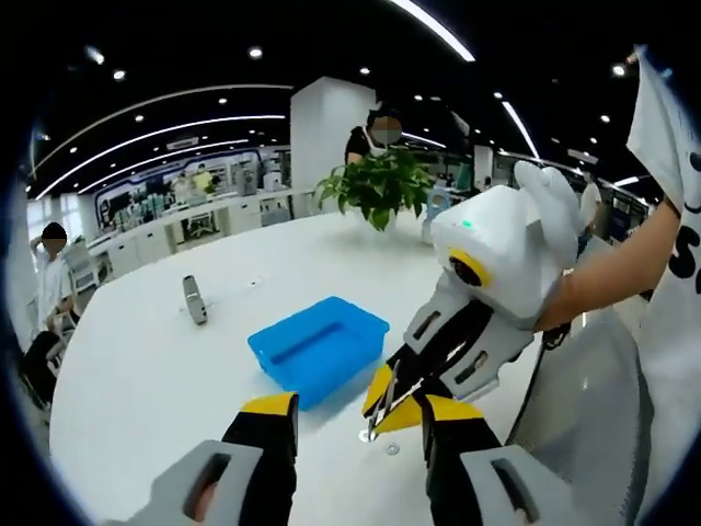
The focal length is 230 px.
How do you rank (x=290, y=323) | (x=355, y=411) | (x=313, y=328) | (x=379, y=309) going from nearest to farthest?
(x=355, y=411), (x=290, y=323), (x=313, y=328), (x=379, y=309)

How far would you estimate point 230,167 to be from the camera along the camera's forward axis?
3.972 m

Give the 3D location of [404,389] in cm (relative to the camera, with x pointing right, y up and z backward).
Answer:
(3.1, -7.9, -15.5)

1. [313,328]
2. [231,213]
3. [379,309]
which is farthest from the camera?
[231,213]

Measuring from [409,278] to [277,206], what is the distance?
3.657m

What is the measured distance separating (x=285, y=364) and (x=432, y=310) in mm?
238

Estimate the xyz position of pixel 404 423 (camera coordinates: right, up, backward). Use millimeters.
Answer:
(29, -98, -136)

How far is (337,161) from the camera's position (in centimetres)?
247.2

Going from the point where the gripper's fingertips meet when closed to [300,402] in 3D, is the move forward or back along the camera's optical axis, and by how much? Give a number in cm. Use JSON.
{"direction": "forward", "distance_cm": 11.5}

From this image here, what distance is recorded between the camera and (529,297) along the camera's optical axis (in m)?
0.090

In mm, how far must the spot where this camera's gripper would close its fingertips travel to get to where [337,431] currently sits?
160

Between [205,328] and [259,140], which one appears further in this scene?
[259,140]

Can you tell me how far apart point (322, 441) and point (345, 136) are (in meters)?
2.900

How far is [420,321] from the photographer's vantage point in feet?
0.550

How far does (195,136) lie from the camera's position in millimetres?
3033

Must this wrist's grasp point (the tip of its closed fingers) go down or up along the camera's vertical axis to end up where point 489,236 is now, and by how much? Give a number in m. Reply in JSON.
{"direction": "up", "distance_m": 0.079}

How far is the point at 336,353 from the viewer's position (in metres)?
0.337

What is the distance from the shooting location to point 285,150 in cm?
443.4

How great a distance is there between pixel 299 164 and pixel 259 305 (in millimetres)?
2979

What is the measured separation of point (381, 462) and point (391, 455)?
0.047 feet

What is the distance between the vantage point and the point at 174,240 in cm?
215.1

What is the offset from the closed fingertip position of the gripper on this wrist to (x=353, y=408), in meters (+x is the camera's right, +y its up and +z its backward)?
(-0.015, -0.097, -0.140)

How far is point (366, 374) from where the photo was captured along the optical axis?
305mm

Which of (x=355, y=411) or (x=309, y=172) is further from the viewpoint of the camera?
(x=309, y=172)

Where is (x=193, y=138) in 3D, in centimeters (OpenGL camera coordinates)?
(-341.6, 289.2, -304.1)

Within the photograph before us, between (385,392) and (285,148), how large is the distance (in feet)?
18.255

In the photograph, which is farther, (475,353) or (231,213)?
(231,213)
